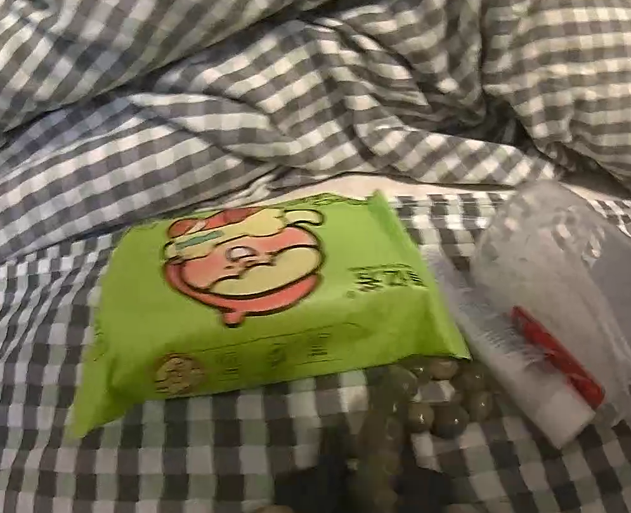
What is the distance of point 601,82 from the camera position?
18.2 cm

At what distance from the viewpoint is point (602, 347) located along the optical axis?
0.109 m

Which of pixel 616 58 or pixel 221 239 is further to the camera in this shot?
pixel 616 58

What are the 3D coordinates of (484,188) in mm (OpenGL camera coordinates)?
(110, 49, -242)

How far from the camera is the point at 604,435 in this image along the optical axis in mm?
106

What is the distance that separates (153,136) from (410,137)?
0.155 m

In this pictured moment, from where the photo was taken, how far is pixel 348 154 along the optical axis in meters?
0.249

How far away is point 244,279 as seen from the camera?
0.128m

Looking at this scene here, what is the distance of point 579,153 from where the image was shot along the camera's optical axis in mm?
228

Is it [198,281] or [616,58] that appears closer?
[198,281]

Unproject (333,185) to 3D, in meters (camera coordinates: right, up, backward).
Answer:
(0.011, 0.045, -0.248)

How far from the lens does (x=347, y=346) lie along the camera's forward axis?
12.6 centimetres

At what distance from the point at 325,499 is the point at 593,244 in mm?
130

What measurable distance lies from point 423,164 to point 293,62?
0.341 ft

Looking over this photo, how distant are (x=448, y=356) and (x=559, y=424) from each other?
0.154ft

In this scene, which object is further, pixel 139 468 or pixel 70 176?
pixel 70 176

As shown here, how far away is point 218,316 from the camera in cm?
11.5
